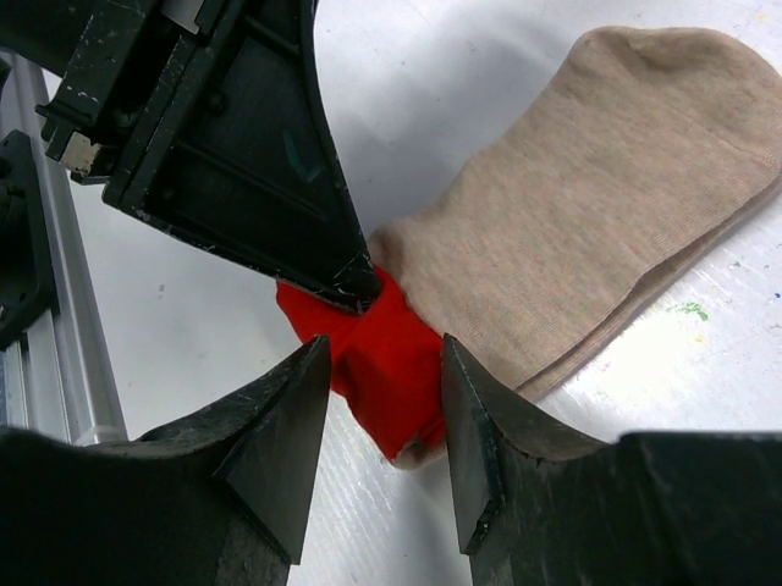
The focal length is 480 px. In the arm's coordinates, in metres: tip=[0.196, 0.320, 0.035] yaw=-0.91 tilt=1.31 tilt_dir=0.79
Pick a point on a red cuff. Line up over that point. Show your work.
Red cuff: at (386, 353)
Going straight down, the gripper lands at: (396, 356)
Gap right in the picture: about -0.004 m
Gap up in the picture: about 0.002 m
Picture right, in the arm's axes = (cos(yaw), sin(yaw)) = (cos(-0.91), sin(-0.91)) = (0.614, -0.790)
Picture up, in the arm's axes = (-sin(yaw), cos(yaw)) = (0.790, 0.614)
Move = gap right * picture right + gap up * picture up = -0.004 * (0.614, -0.790) + 0.002 * (0.790, 0.614) = (-0.001, 0.004) m
Target = tip + move = (0.196, 0.320) + (-0.001, 0.004) = (0.195, 0.324) m
Distance to move = sqrt((-0.001)^2 + 0.004^2) = 0.004 m
Lined up before moving (within 0.02 m)? 0.004 < 0.02, so yes
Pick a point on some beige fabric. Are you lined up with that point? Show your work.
Beige fabric: at (648, 147)
Going straight down, the gripper lands at: (396, 356)
Gap right in the picture: about 0.086 m
Gap up in the picture: about 0.066 m
Picture right, in the arm's axes = (cos(yaw), sin(yaw)) = (cos(-0.91), sin(-0.91)) = (0.614, -0.790)
Picture up, in the arm's axes = (-sin(yaw), cos(yaw)) = (0.790, 0.614)
Move = gap right * picture right + gap up * picture up = 0.086 * (0.614, -0.790) + 0.066 * (0.790, 0.614) = (0.105, -0.027) m
Target = tip + move = (0.196, 0.320) + (0.105, -0.027) = (0.301, 0.293) m
Distance to move = sqrt(0.105^2 + (-0.027)^2) = 0.108 m
Lined up (within 0.02 m)? 0.108 >= 0.02, so no
